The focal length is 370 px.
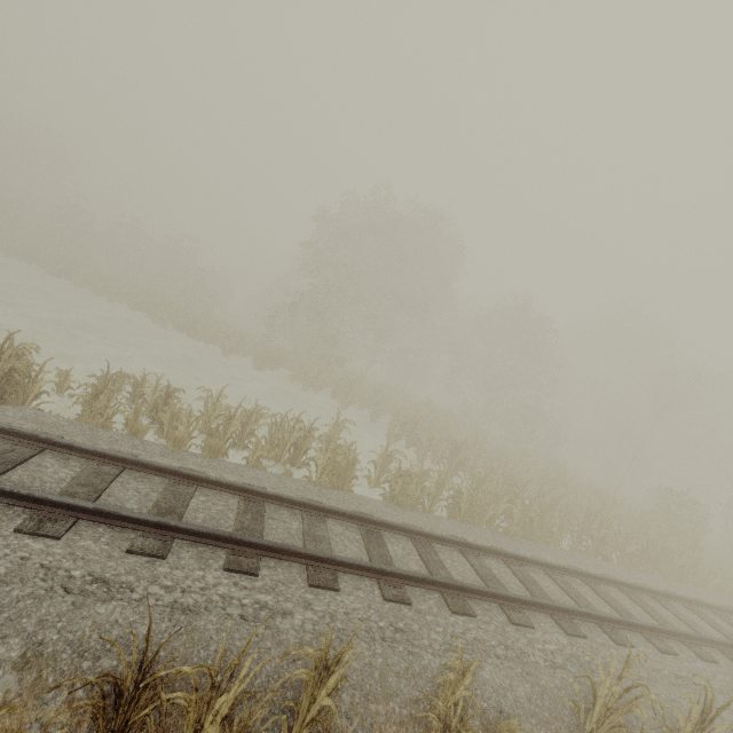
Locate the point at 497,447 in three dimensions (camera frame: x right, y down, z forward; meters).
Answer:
(7.96, 4.90, 22.25)

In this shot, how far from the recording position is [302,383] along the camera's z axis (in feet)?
74.5

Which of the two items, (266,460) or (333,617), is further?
(266,460)

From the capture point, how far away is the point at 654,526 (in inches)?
580

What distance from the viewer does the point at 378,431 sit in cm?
2006

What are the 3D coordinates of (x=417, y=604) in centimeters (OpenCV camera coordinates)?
(81, 378, 583)

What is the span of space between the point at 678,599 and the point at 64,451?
1494 centimetres

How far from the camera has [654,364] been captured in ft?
111

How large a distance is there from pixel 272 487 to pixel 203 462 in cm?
163

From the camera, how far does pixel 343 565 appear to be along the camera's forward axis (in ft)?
19.3

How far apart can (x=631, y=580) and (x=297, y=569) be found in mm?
10357

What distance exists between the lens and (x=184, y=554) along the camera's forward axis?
4984 mm

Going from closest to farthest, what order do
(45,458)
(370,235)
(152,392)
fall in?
1. (45,458)
2. (152,392)
3. (370,235)

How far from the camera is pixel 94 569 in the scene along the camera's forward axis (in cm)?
429

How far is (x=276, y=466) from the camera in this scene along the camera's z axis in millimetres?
10656

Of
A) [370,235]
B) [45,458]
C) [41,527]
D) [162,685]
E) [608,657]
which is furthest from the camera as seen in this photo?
[370,235]

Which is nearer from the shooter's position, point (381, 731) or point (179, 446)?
point (381, 731)

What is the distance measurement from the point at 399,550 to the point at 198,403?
1021cm

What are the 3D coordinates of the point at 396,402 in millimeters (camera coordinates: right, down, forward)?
(2110, 2509, 25484)

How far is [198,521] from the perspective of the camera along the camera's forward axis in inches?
226

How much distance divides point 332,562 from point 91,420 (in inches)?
239
